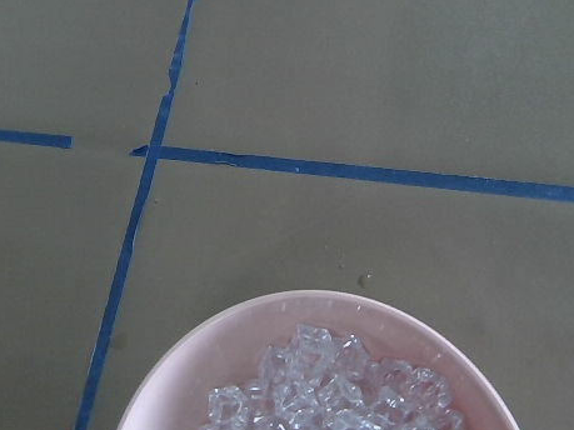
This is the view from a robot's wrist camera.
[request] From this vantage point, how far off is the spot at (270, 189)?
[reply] ~408 mm.
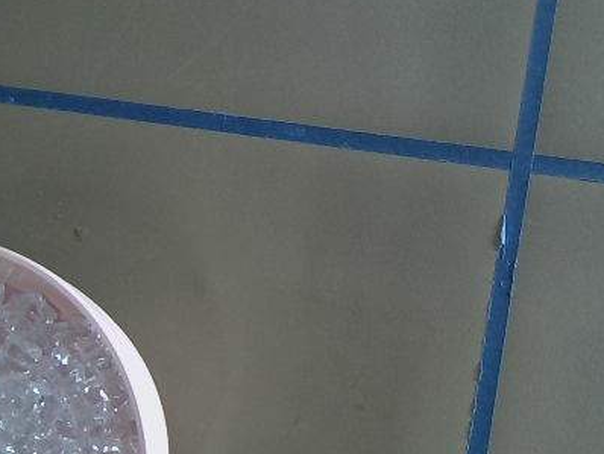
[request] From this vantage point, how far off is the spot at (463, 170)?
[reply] ~369 mm.
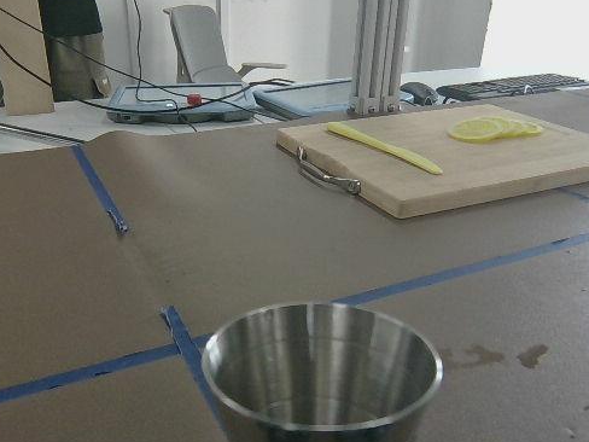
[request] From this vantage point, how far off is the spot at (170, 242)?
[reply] ~423 mm.
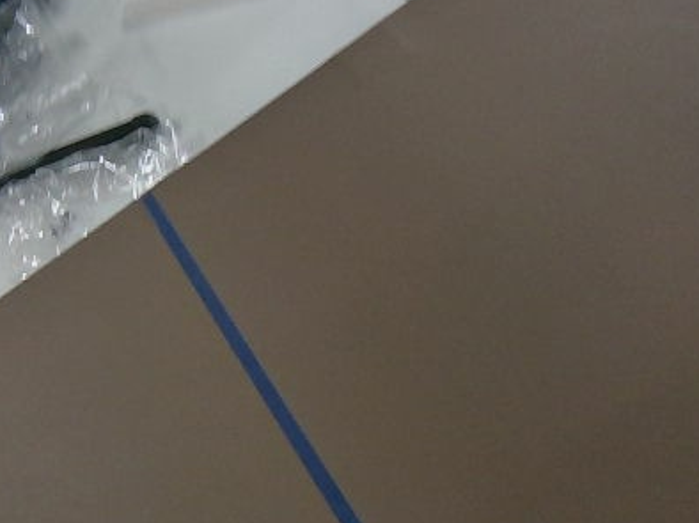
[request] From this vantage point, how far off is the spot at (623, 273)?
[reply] ~464 mm.
